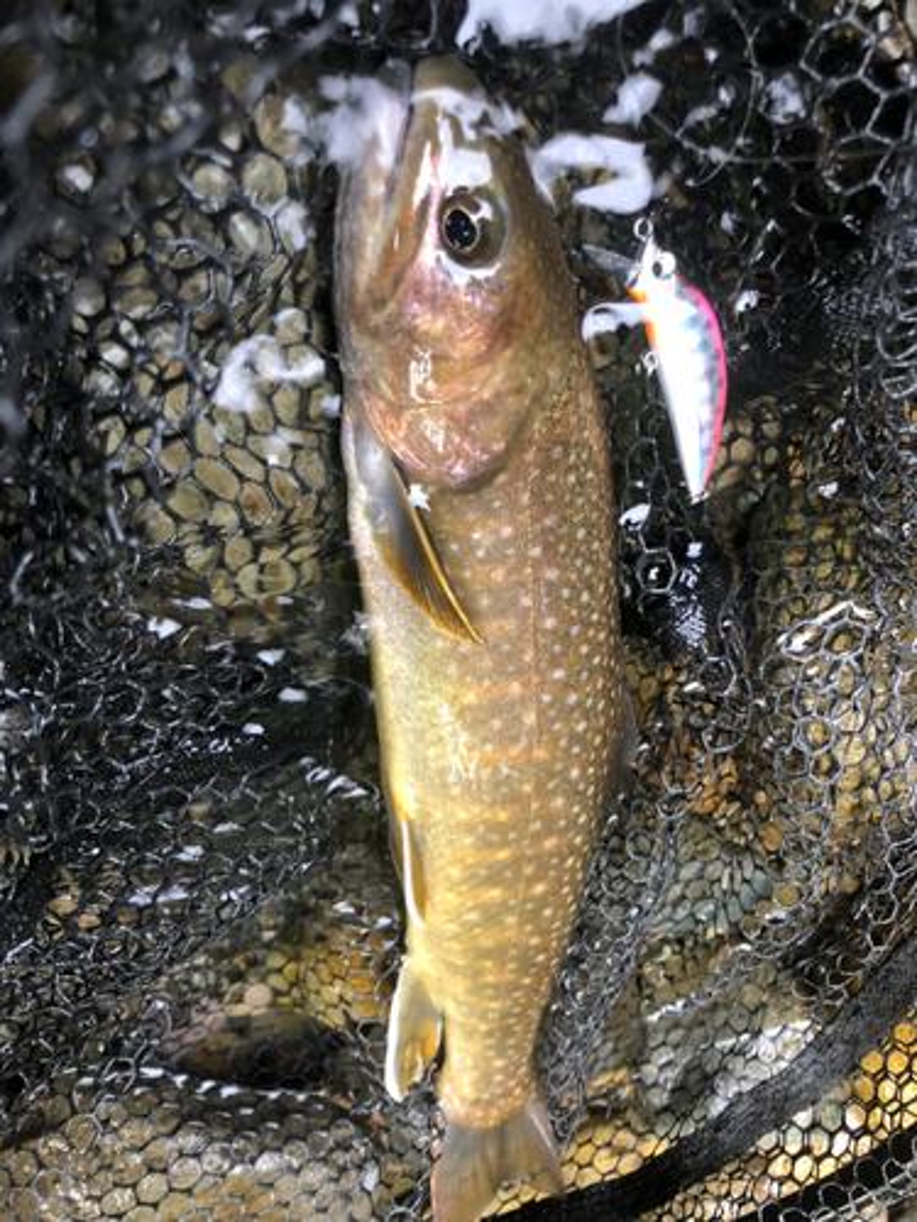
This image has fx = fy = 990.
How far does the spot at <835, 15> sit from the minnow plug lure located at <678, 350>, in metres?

0.057

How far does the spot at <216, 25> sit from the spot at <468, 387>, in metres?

0.060

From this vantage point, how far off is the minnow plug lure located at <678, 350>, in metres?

0.182

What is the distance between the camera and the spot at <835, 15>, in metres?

0.161

